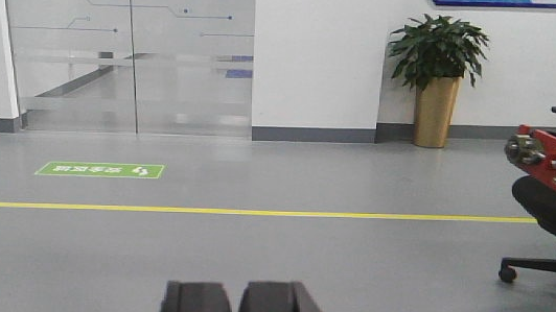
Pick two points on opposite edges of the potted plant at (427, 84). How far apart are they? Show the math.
Actual span: about 92.1 cm
Endpoints: (412, 141), (446, 16)
Span in pixels = sqrt((446 - 412)^2 + (141 - 16)^2) = 130 px
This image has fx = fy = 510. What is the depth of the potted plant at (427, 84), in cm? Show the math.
Distance = focal length * actual span / span in pixels = 510 * 92.1 / 130 = 361.3 cm
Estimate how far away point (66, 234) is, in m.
2.298
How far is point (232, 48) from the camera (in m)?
3.800
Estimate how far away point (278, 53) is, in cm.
377.6
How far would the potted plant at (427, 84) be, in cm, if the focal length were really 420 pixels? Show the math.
Distance = focal length * actual span / span in pixels = 420 * 92.1 / 130 = 297.6 cm
